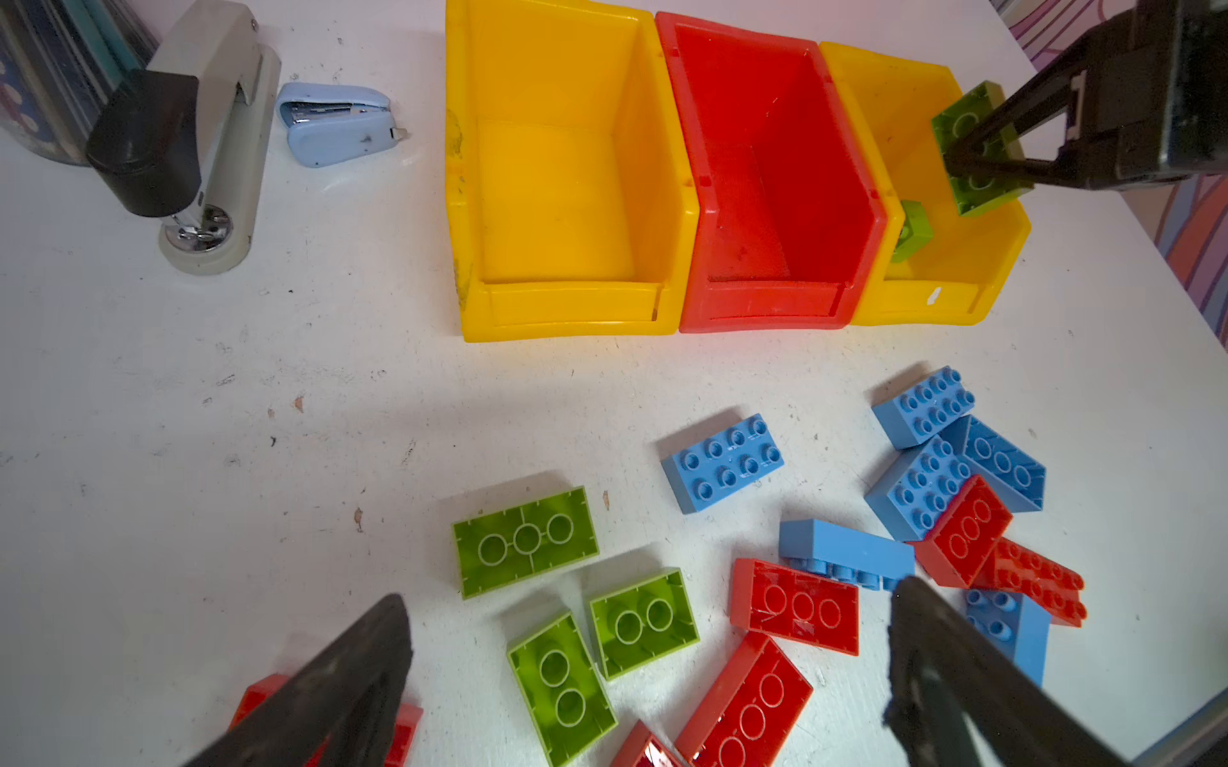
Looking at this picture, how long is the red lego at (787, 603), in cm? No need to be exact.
Somewhere around 7cm.

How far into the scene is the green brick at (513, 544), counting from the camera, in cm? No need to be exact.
Depth: 20cm.

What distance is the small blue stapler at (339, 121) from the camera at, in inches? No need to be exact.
I'd say 10in.

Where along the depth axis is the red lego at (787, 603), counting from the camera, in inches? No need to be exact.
Roughly 9in.

